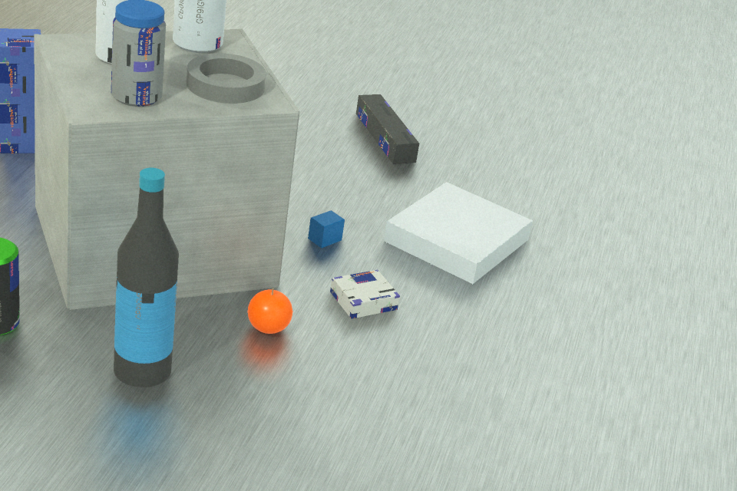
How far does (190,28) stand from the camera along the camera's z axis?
182.8 cm

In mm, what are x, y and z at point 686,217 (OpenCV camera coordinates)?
(564, -50, 2244)

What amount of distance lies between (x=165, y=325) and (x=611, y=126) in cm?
121.3

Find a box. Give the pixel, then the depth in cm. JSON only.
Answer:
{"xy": [365, 294], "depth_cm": 185.9}

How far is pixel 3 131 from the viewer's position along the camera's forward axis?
6.854 feet

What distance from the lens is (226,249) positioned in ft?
5.964

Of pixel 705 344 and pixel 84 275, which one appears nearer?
pixel 84 275

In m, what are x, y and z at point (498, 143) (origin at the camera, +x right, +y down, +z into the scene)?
(0.245, -0.192, 2.387)

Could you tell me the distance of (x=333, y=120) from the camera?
7.800 ft

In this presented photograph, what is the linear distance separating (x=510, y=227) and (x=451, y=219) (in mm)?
98

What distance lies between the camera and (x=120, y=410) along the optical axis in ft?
5.294

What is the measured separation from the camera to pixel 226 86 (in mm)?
1720

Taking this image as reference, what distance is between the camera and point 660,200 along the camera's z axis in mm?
2284

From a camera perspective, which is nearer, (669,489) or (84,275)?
(669,489)

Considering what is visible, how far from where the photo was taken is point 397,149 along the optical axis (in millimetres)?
2247

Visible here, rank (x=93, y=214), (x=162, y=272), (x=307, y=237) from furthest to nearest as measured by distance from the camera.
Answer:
(x=307, y=237) → (x=93, y=214) → (x=162, y=272)

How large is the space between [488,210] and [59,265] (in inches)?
27.75

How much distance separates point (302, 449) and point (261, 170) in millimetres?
404
